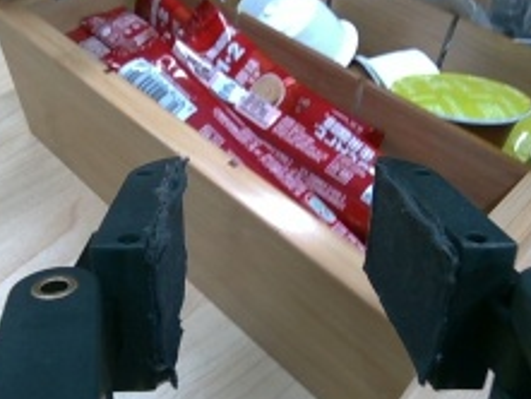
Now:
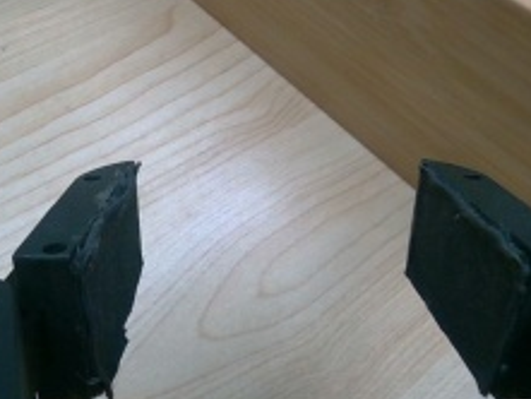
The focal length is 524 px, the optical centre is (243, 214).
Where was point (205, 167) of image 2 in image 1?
hidden
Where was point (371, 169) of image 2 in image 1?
[253, 358]
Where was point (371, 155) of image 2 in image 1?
[253, 342]
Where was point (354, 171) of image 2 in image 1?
[238, 362]
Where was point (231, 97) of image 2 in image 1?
hidden
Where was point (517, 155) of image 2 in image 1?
[354, 370]
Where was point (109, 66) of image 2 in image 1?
[16, 269]
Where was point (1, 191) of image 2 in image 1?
out of view
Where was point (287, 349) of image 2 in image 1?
out of view
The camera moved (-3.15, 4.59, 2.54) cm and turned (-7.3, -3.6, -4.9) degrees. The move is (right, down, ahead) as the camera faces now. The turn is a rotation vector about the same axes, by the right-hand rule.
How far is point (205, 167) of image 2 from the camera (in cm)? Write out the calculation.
Same point in image 1: hidden, so can't triangulate
Estimated depth ≈ 18.1 cm
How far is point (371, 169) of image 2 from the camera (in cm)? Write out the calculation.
Same point in image 1: (253, 358)
Lens distortion: small
Corrected for the turn = (253, 358) rotated by (7.3, 3.6, 4.9) degrees = (276, 290)
Disparity in y = 290 - 169 = 121 px
Pixels from centre = 290 - 214 = 76 px
Depth = (focal length · move down - pixels from centre · move ahead) / disparity = (524 · 4.59 - 76 · 2.54) / 121 = (2405.16 - 193.04) / 121 = 2212.12 / 121 = 18.3 cm
